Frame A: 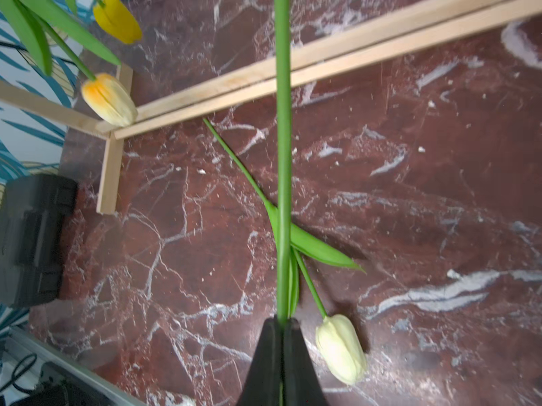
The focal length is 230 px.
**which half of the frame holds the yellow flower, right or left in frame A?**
left

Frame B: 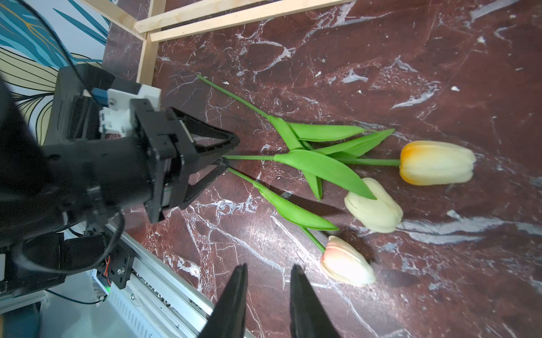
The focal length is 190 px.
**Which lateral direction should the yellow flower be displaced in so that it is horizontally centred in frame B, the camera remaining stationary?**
left

